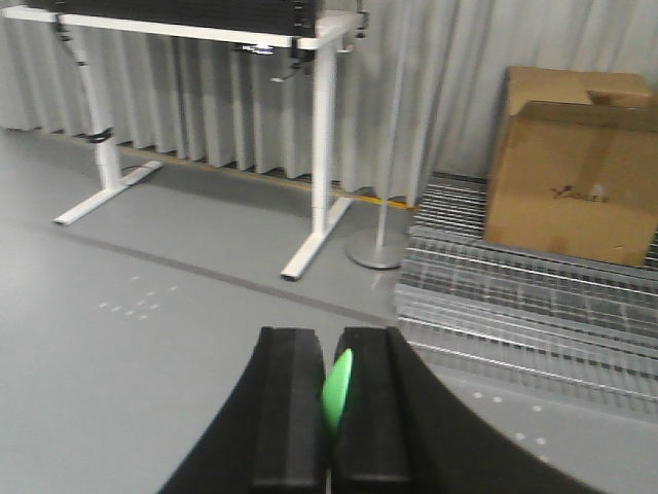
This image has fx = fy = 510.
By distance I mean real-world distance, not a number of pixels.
est. distance the spot at (521, 183) to the spot at (258, 393):
1.62m
depth reading for the spot at (521, 183):
1.59m
the spot at (258, 393) depth:
0.09m
depth to the spot at (109, 58):
2.53m
measured depth of the spot at (553, 284):
1.64m
the spot at (431, 175) distance from lens:
2.27m
farther from lens, the spot at (388, 423) or the spot at (167, 32):
The spot at (167, 32)
